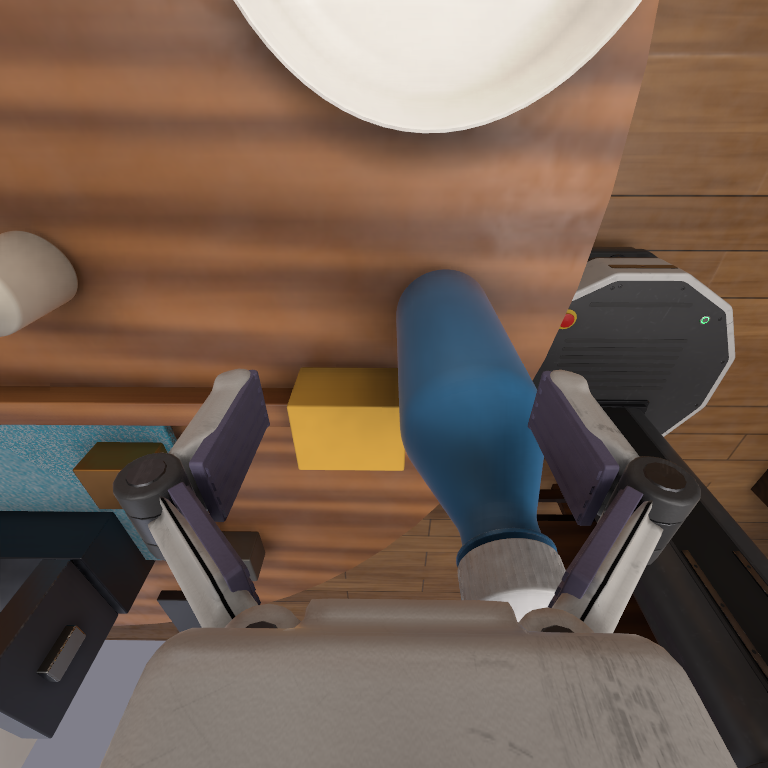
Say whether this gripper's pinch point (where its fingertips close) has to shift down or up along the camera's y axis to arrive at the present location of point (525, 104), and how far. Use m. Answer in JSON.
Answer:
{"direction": "up", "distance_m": 0.133}

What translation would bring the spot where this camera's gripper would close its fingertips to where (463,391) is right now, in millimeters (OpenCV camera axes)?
(28, -2, 22)

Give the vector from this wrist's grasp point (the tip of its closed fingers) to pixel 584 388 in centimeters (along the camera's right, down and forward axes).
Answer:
(5.8, -0.3, -1.7)

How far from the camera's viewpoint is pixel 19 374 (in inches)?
13.14

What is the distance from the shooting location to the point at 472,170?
239mm

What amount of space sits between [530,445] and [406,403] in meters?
0.058

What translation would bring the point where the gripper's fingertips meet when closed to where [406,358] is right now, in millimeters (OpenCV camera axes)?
(7, -19, 70)

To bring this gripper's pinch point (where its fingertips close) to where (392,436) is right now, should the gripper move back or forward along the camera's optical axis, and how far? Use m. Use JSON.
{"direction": "forward", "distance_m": 0.161}

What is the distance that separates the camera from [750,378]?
4.020 feet

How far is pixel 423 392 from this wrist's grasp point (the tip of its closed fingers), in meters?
0.035

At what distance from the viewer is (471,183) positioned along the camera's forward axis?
0.797 feet

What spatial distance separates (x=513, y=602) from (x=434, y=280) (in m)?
0.198

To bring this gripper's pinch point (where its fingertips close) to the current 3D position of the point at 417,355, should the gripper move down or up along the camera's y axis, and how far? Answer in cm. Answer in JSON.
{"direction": "up", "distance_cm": 1.9}

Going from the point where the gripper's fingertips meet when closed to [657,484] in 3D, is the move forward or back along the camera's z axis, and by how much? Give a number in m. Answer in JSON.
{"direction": "back", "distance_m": 0.050}

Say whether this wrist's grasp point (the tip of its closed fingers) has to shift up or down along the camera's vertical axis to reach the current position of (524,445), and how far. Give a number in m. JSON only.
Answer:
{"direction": "down", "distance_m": 0.019}

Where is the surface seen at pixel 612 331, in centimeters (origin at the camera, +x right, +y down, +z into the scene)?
(51.5, -11.8, 85.2)

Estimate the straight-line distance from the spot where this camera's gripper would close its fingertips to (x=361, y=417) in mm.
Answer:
153

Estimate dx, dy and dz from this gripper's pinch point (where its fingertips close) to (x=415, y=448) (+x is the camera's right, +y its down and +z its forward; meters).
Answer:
(0.009, 0.024, 0.032)

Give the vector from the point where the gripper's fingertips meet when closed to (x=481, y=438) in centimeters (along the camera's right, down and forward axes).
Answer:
(3.2, 1.6, 1.0)

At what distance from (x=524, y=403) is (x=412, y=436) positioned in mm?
50
